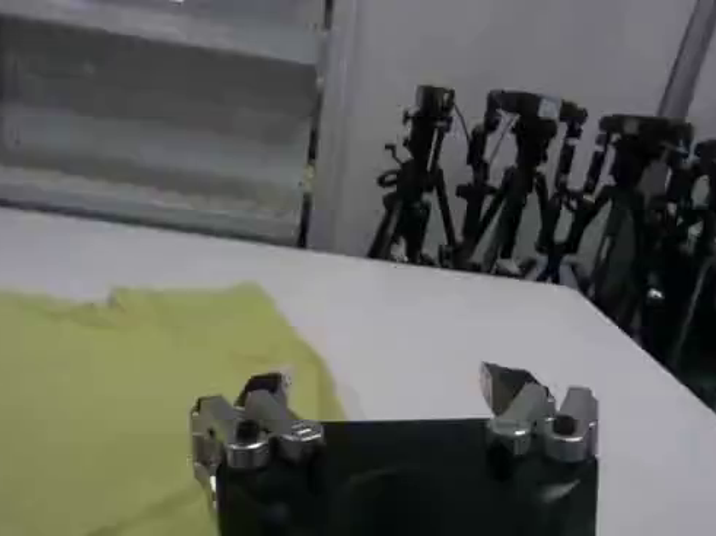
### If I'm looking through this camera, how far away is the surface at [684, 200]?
114.2cm

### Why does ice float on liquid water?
Ice floats because it is less dense than liquid water.

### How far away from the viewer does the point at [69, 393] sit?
34.3cm

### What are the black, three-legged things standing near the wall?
Tripods

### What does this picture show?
A robot gripper is held over a white table with a yellow cloth on it, with several black tripods standing in the background.

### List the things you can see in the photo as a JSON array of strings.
["robot gripper", "yellow cloth", "white table", "black tripods", "wall"]

